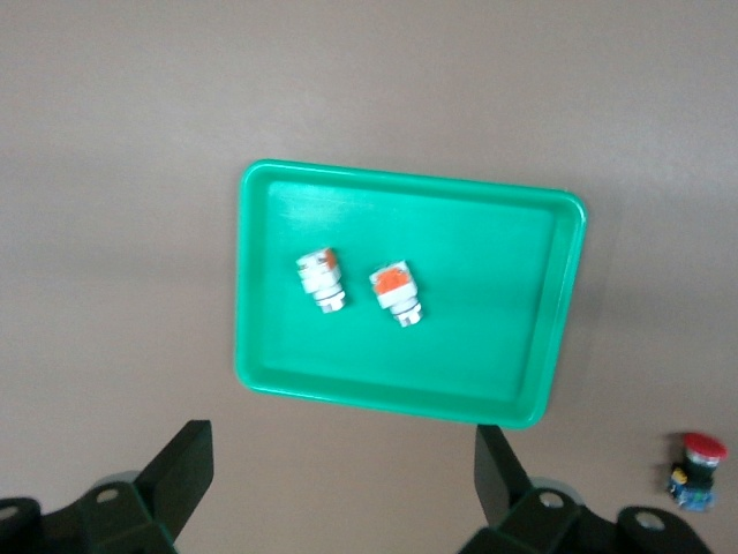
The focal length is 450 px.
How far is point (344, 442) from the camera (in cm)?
53.0
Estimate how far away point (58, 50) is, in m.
0.448
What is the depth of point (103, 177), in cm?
47.6
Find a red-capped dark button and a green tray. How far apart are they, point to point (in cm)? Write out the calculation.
Red-capped dark button: pixel (703, 444), depth: about 47.1 cm
Green tray: pixel (490, 251), depth: about 45.9 cm
Difference across the image: about 30.9 cm
Depth difference = 47.1 - 45.9 = 1.2 cm
Total distance = sqrt(difference across the image^2 + depth difference^2) = sqrt(30.9^2 + 1.2^2) = 30.9 cm
